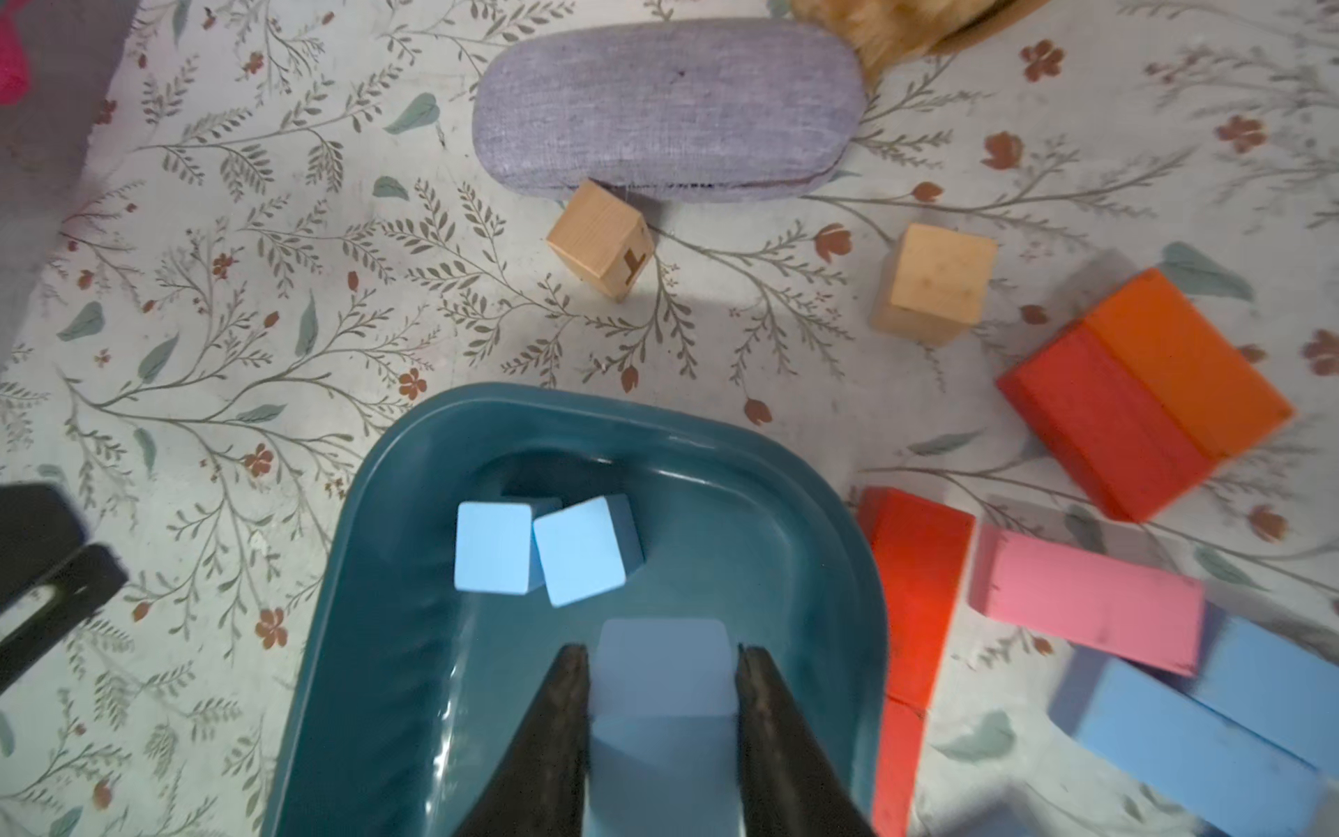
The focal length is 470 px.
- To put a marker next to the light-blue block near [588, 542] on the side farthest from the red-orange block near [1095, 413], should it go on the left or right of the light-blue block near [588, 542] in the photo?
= left
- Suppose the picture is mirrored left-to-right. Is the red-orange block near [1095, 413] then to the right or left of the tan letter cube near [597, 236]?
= left
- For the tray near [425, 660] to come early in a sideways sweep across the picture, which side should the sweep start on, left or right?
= left
